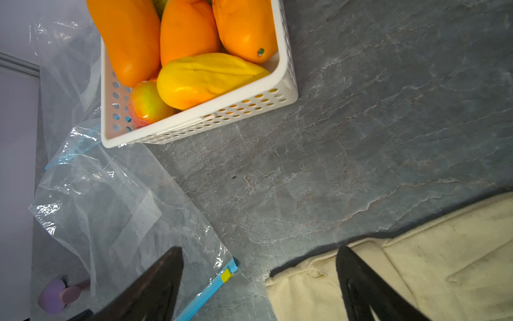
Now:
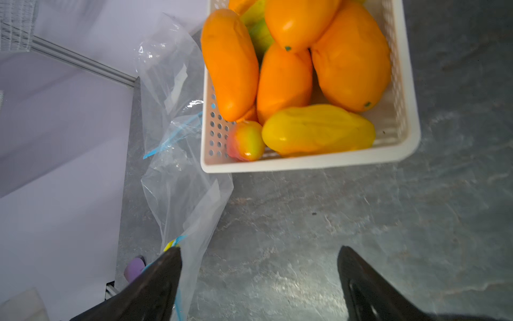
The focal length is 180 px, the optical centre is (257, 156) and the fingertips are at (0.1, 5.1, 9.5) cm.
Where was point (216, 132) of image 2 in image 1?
[123, 104]
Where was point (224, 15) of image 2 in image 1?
out of view
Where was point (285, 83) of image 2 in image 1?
[185, 38]
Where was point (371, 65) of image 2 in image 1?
[256, 8]
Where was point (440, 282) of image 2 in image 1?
[337, 213]
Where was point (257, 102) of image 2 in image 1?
[161, 65]
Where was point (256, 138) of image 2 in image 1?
[154, 97]
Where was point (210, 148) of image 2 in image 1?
[115, 122]
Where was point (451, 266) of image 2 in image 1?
[344, 195]
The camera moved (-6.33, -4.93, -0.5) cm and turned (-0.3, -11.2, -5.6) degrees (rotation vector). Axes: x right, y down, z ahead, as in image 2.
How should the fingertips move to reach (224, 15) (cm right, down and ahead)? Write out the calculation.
Same point in image 1: out of view, so can't triangulate
Depth by eye: about 23.5 cm
Right of the camera: about -4.3 cm
Down from the camera: about -17.2 cm
From the fingertips = (right, down, depth) - fingertips = (-4.3, -17.2, 23.5) - (0.1, 5.1, 9.5) = (-4.4, -22.3, 14.0) cm
Is that point where the fingertips would close? no
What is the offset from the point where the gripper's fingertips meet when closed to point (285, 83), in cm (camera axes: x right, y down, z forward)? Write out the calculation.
Same point in image 1: (185, 38)
Lens distortion: small
With the camera's turn undone = (185, 38) rotated by (0.3, 11.2, 5.6) degrees = (234, 38)
Parallax in x = 234 - 285 = -51 px
Pixels from centre = 234 - 257 = -23 px
Depth = (focal length * move right - pixels from centre * move ahead) / parallax = (180 * (-6.33) - (-23) * (-0.5)) / (-51) = (-1139.4 - 11.5) / (-51) = -1150.9 / (-51) = 22.6 cm
Right of the camera: about 3.6 cm
Down from the camera: about -8.5 cm
From the fingertips = (right, down, depth) - fingertips = (3.6, -8.5, 22.6) - (0.1, 5.1, 9.5) = (3.5, -13.6, 13.1) cm
Is that point where the fingertips would close? no
